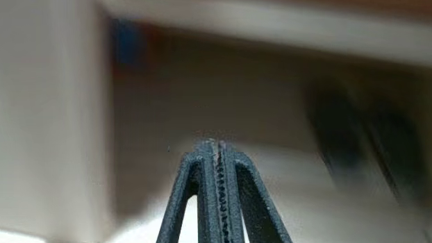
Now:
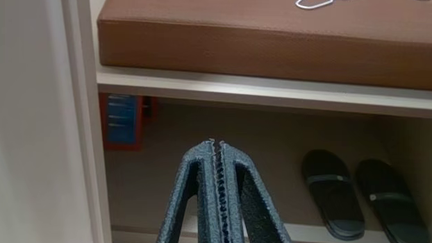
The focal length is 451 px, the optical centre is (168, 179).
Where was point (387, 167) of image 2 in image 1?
[396, 107]
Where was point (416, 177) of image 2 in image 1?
[424, 120]
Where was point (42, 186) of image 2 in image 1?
[39, 116]
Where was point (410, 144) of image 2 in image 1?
[423, 85]
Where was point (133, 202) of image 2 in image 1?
[132, 130]
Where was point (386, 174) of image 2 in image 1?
[393, 114]
